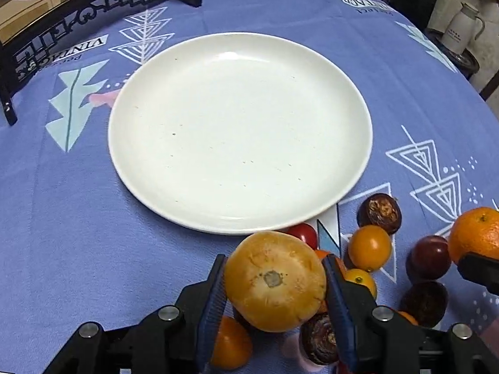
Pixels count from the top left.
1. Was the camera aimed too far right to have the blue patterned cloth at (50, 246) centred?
yes
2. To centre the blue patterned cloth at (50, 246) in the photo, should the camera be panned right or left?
left
